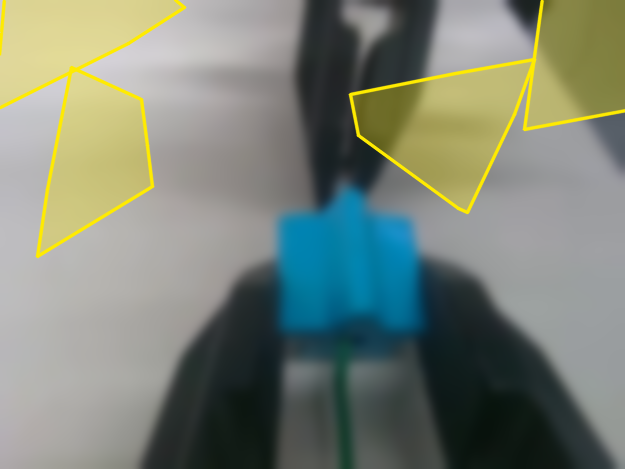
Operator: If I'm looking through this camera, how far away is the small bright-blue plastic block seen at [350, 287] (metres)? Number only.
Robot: 0.074
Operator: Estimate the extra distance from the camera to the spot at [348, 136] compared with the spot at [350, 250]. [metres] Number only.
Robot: 0.033
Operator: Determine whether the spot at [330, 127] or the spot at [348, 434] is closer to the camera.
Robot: spot at [348, 434]
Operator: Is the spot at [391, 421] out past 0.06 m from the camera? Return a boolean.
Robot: true
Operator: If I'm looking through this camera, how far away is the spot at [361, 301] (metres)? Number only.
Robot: 0.072
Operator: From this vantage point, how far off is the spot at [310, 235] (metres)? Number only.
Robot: 0.088
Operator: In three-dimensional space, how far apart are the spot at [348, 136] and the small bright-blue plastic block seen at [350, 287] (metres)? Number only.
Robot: 0.054
